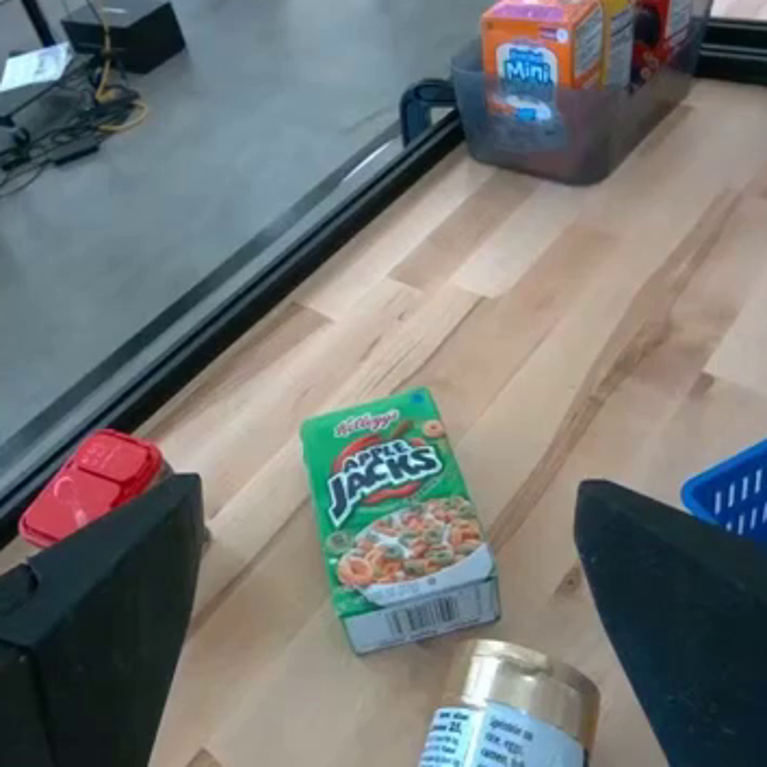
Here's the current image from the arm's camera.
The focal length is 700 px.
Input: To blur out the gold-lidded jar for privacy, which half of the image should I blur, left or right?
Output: Right
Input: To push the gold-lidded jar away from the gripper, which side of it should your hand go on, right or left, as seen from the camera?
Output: Left
